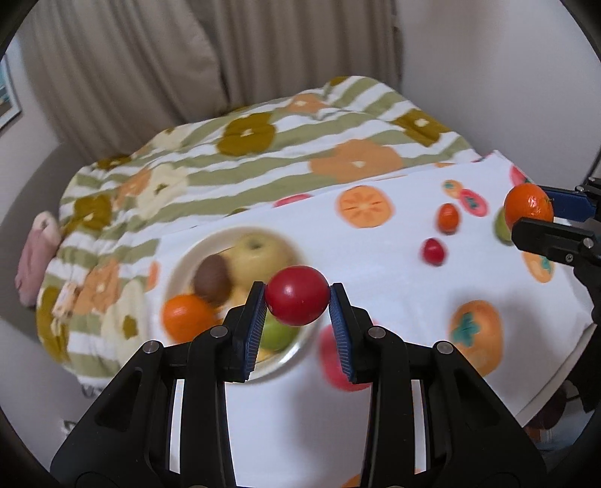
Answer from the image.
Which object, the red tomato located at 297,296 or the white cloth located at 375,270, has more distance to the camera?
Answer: white cloth
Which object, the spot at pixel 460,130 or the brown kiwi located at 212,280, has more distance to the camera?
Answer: spot at pixel 460,130
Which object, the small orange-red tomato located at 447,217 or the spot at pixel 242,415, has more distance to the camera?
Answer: small orange-red tomato located at 447,217
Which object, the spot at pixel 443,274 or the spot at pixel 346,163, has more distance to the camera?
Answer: spot at pixel 346,163
